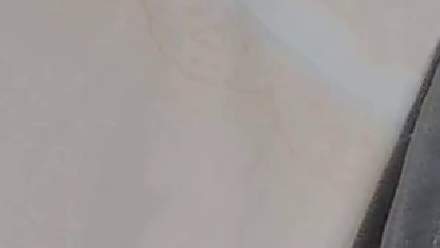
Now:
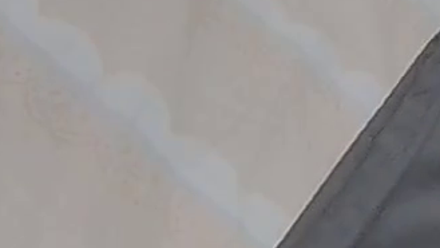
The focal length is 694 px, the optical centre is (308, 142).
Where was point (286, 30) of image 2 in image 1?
out of view
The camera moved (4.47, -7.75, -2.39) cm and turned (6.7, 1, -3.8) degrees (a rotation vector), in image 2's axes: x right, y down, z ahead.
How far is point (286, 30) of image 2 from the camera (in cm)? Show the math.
Match in image 1: out of view, so can't triangulate
Estimated depth ≈ 26.3 cm
